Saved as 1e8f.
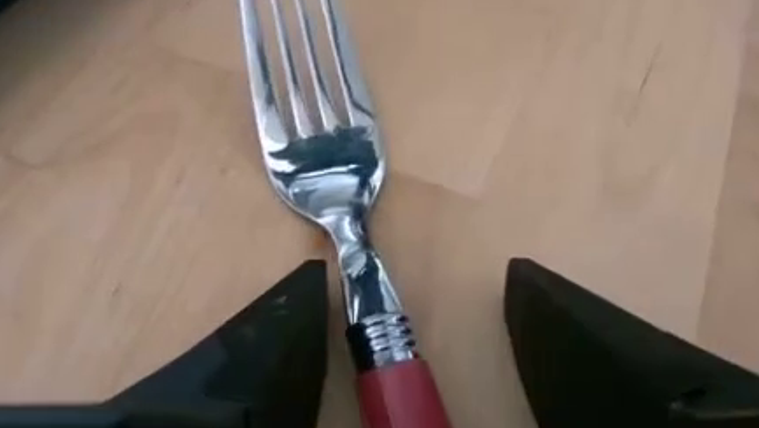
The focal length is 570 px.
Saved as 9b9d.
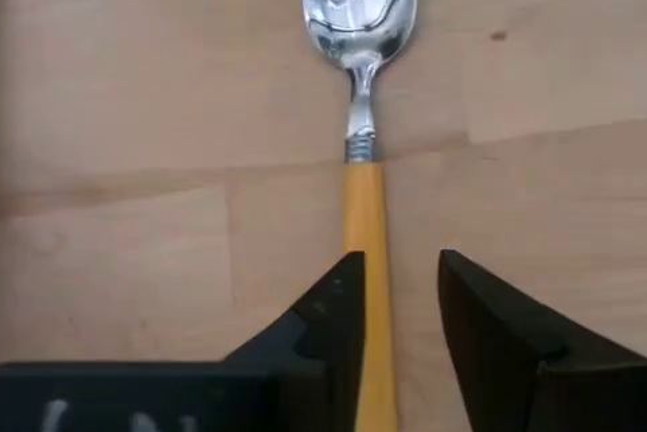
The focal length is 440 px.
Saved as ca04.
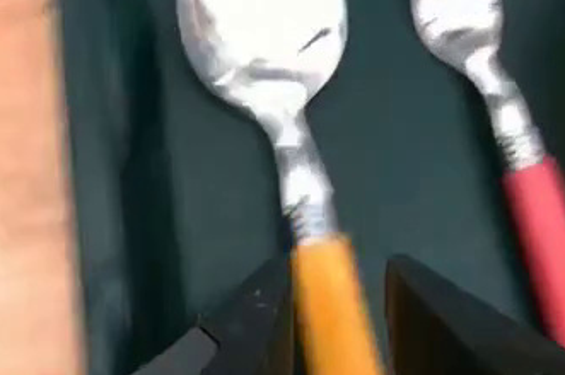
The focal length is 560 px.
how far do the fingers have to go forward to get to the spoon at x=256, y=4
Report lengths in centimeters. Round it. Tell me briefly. 4 cm or so.
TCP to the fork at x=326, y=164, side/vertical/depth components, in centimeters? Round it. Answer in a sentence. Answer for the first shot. Travel 2 cm left, 2 cm up and 2 cm forward.
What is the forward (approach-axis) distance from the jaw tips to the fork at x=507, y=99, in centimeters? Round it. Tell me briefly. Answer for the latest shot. About 5 cm along the axis.
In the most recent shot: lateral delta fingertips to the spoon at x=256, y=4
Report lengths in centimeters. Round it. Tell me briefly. 2 cm left to line up with the spoon at x=256, y=4.
